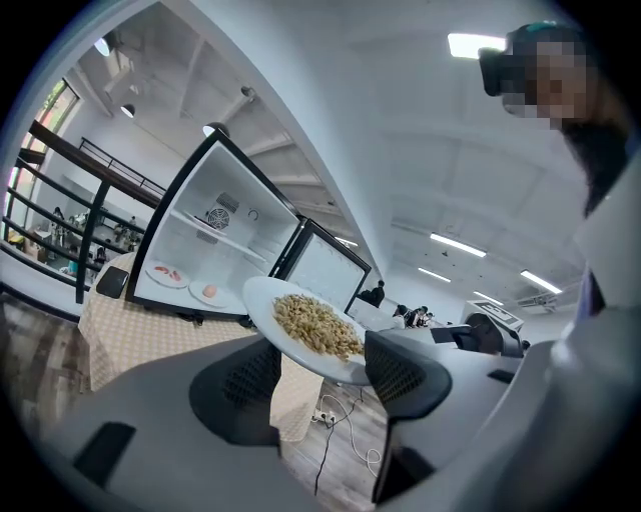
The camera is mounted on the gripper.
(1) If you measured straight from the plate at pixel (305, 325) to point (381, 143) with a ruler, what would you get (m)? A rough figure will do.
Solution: 3.1m
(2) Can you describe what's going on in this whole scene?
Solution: A gripper holds a white plate of small tan pieces of food in front of an open, box-like fridge that stands on a table with a checked cloth. The room is bright and white with ceiling lights, and a railing is on the left. A person wearing something dark on their head is at the upper right, and other people are in the background.
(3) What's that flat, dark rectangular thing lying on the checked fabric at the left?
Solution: It looks like a smartphone.
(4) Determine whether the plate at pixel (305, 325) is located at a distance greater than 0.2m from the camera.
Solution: No
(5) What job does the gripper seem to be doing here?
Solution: It seems to be moving a plate of food into or out of the small open fridge.
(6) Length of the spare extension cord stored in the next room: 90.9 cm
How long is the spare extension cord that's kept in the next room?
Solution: 90.9 cm
